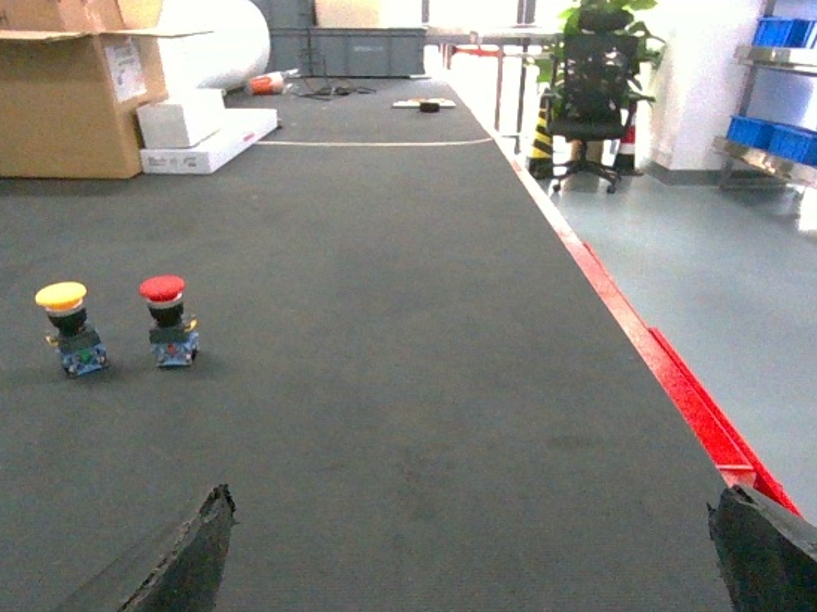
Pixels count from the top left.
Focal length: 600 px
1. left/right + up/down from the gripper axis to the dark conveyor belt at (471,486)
right 2.8 cm and down 21.4 cm
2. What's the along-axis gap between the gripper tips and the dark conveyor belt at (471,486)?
about 24.8 cm
